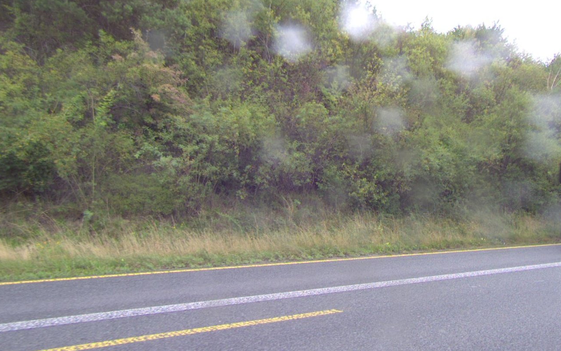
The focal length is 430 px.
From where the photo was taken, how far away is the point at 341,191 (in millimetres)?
15677

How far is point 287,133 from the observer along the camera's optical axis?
1713cm

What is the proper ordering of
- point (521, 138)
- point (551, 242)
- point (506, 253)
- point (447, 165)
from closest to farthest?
1. point (506, 253)
2. point (551, 242)
3. point (447, 165)
4. point (521, 138)

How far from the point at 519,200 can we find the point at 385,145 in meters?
9.65

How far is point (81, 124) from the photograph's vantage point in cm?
1174

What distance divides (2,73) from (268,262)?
380 inches

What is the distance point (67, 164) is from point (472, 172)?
1665 centimetres

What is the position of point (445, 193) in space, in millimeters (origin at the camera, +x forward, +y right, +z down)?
(18763, 7315, 778)

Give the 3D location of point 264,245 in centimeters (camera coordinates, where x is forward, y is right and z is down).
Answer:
(1052, -39, 167)

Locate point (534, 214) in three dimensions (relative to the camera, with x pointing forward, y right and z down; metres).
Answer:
(21.65, 13.14, 1.93)

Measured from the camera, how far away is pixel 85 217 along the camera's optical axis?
11196 mm

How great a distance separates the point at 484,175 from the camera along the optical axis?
21.1 m

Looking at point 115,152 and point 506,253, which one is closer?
point 506,253

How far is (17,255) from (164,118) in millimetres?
6420

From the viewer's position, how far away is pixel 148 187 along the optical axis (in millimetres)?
12178

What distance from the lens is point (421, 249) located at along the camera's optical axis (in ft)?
38.4

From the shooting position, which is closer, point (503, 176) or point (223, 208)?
point (223, 208)

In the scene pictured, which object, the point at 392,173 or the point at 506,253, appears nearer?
the point at 506,253

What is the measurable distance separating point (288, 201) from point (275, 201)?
45cm

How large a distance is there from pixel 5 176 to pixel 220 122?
5.73 meters

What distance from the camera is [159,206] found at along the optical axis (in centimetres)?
1225

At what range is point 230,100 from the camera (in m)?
14.8

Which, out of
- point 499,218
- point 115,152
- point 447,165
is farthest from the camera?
point 499,218
